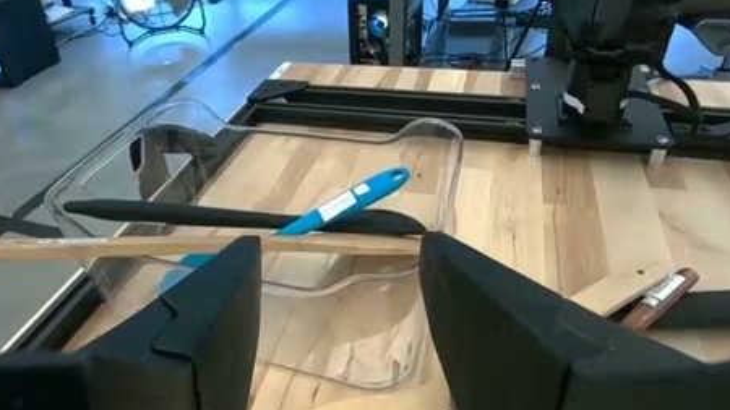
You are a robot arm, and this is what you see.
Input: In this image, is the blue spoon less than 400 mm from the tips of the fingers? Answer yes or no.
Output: yes
